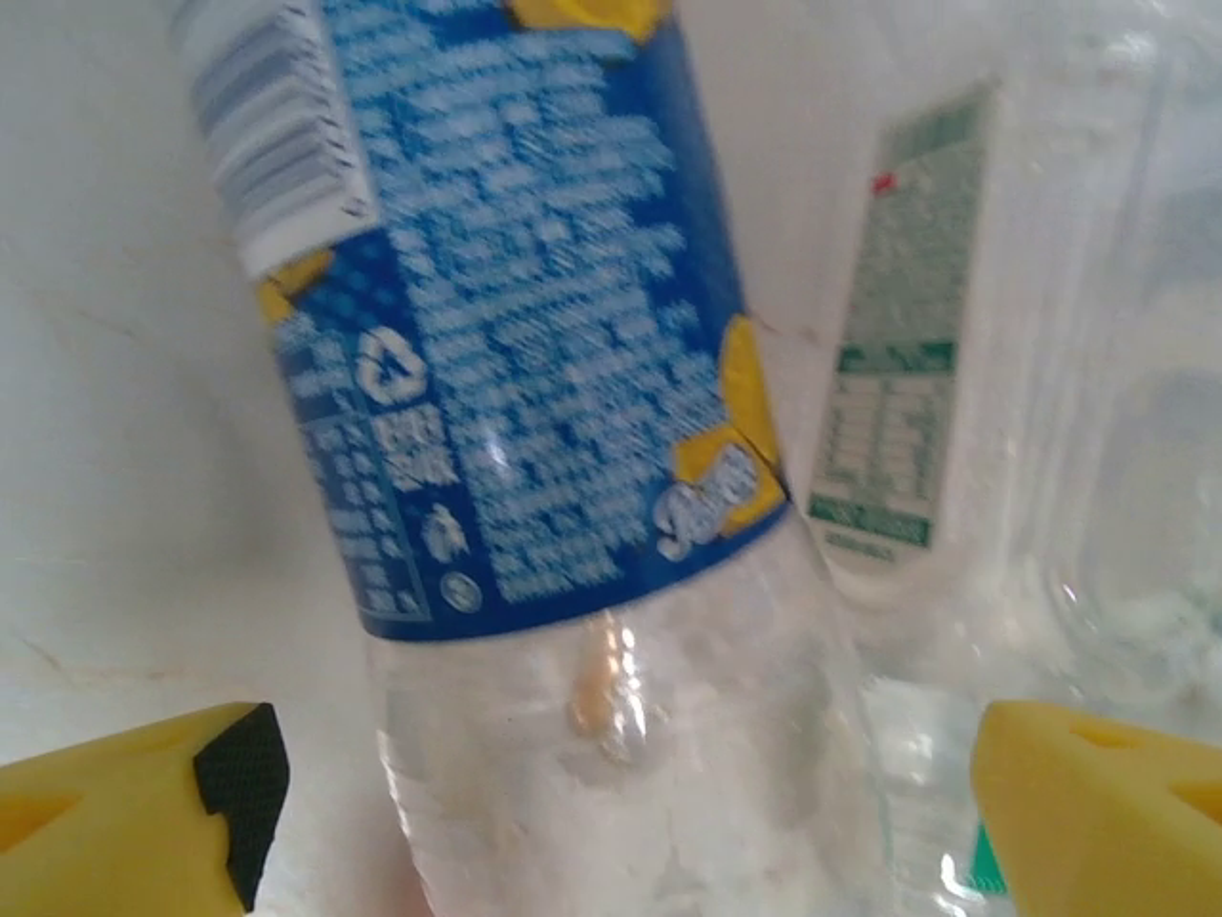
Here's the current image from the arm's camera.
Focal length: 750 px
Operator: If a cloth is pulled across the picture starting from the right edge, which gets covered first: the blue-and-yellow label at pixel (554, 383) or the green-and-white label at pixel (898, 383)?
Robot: the green-and-white label
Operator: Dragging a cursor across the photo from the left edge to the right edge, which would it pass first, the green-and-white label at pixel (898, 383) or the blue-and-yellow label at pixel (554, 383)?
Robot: the blue-and-yellow label
